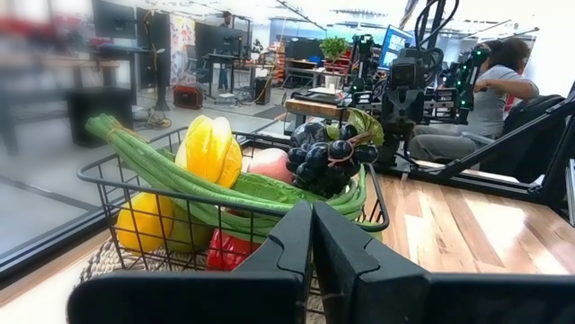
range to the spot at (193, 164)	0.30 m
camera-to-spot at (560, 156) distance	0.62 m
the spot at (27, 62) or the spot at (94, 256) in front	the spot at (94, 256)
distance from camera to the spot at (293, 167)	0.31 m
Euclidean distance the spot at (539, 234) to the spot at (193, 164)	0.62 m
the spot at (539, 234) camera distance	0.53 m
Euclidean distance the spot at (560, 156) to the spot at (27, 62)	3.74 m
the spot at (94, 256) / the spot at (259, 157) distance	0.23 m
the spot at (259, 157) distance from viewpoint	0.41 m
